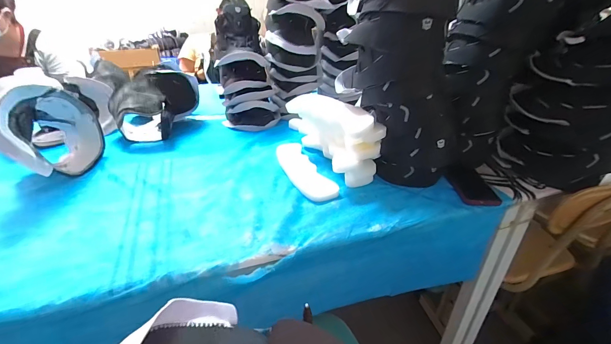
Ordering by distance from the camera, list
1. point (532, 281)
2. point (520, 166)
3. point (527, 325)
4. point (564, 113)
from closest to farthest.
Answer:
1. point (564, 113)
2. point (520, 166)
3. point (532, 281)
4. point (527, 325)

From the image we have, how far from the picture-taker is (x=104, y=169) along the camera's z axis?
749 mm

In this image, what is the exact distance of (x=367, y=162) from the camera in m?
0.715

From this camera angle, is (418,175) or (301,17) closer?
(418,175)

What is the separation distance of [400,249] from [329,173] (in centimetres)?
23.4

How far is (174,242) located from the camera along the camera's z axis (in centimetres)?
54.8

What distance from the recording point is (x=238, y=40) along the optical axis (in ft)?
3.154

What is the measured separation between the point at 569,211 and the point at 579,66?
28.7cm

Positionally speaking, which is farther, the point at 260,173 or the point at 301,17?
the point at 301,17

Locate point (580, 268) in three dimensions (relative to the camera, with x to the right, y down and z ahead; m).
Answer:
(0.805, 0.284, 0.922)

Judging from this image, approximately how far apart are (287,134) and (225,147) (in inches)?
7.32

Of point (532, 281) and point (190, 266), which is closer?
point (190, 266)

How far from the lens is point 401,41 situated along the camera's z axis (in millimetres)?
542

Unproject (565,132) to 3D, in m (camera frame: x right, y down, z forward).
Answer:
(0.472, -0.073, 0.572)

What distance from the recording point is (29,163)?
598 millimetres

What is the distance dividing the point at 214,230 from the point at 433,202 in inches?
17.53

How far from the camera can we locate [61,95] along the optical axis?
672mm

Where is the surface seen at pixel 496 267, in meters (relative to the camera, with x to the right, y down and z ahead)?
(0.470, 0.236, 0.775)

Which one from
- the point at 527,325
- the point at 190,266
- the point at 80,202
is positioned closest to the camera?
the point at 190,266

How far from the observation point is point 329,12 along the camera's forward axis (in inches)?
39.64

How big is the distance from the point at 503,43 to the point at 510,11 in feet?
0.175

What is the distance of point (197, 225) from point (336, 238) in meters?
0.262

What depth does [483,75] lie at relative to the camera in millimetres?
637
